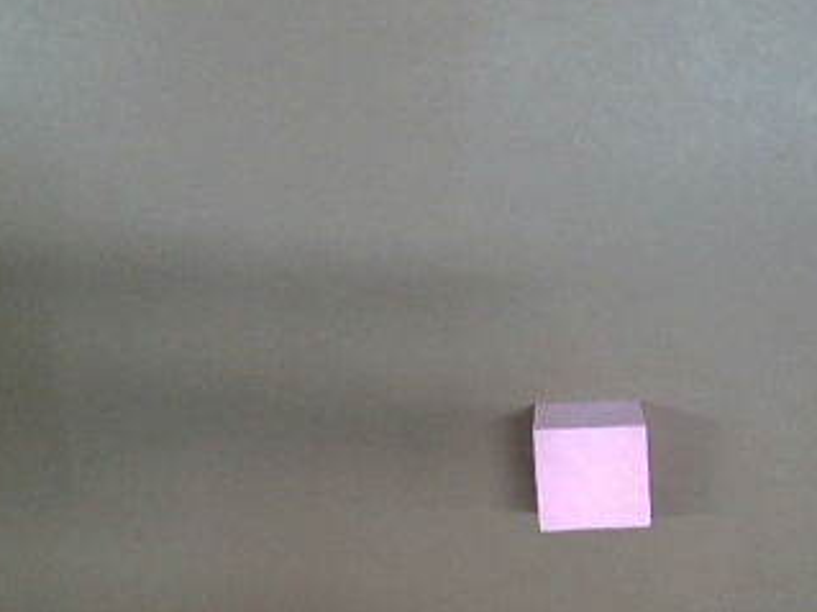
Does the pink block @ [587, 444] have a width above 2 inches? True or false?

true

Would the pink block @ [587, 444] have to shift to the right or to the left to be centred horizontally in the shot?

left

